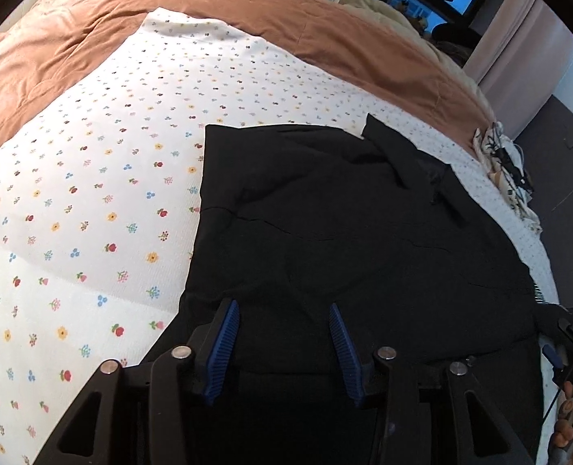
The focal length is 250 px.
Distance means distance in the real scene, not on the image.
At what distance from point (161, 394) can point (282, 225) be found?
0.117m

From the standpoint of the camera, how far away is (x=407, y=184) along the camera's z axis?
0.770 ft

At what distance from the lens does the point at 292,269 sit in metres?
0.137

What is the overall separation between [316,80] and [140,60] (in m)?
0.291

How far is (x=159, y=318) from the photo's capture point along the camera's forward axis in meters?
0.115

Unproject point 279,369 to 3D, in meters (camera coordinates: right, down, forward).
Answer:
(-0.003, 0.067, 0.108)

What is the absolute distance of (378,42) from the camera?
0.408m

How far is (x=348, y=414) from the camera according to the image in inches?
3.99

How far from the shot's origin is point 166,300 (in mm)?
122

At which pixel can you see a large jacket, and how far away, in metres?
(348,227), 0.170 metres

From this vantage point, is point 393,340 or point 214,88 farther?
point 214,88

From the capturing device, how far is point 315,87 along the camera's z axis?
1.151ft

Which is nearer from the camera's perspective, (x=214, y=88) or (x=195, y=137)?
(x=195, y=137)

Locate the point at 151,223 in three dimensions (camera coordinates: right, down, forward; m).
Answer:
(-0.088, -0.007, 0.146)

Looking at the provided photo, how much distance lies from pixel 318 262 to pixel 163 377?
105 millimetres

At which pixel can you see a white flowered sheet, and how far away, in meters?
(80, 219), 0.126 meters

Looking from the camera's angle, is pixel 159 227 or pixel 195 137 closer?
pixel 159 227

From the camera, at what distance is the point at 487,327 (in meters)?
0.174

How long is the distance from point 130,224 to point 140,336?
7.3 cm
